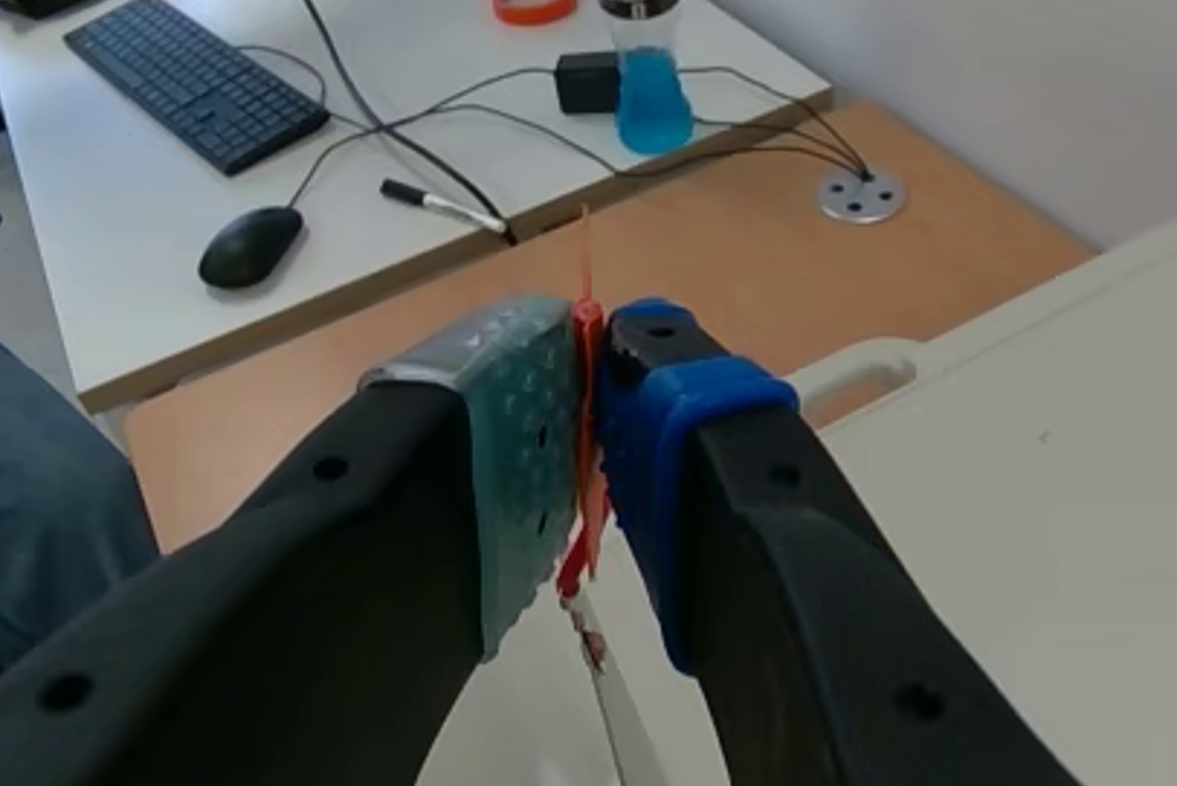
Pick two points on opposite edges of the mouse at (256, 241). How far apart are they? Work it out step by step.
True span: about 9.1 cm
Edges: (213, 285), (289, 209)
Apparent span = sqrt((289 - 213)^2 + (285 - 209)^2) = 107 px
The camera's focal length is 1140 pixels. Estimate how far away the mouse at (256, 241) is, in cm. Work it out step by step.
Distance from the camera = focal length * true span / apparent span = 1140 * 9.1 / 107 = 97.0 cm
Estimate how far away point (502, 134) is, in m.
1.048
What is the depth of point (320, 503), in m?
0.084
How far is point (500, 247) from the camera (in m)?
0.954
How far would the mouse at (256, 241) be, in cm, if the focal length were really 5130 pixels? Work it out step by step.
Distance from the camera = focal length * true span / apparent span = 5130 * 9.1 / 107 = 436.3 cm
